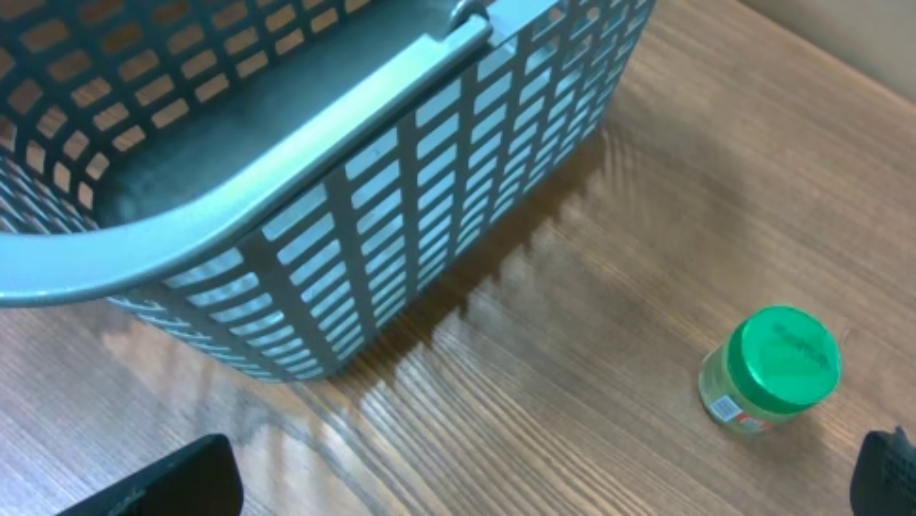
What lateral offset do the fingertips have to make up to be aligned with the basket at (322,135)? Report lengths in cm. left by 6.9
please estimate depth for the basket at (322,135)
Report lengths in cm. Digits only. 18.6
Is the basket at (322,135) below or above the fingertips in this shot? above
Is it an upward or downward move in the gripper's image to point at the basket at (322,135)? up
